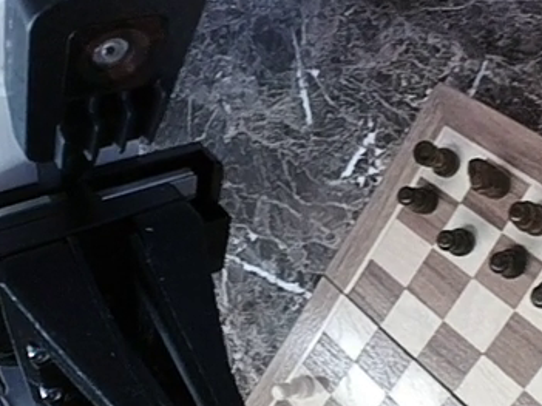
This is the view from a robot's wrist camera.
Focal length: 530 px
1. What depth does the camera see point [108, 332] at? (Unit: inches) No need to be exact.
5 in.
2. What depth does the camera see point [267, 153] at? (Unit: inches) No need to be exact.
17 in.
3. What depth does the camera see point [53, 399] at? (Unit: inches) No need to be exact.
6 in.
4. What depth does the camera see point [284, 0] at? (Unit: inches) No need to be exact.
17 in.
5. What depth does the camera see point [363, 266] at? (Unit: inches) No need to be exact.
13 in.
6. What depth does the camera see point [456, 263] at? (Unit: inches) No need to be exact.
11 in.
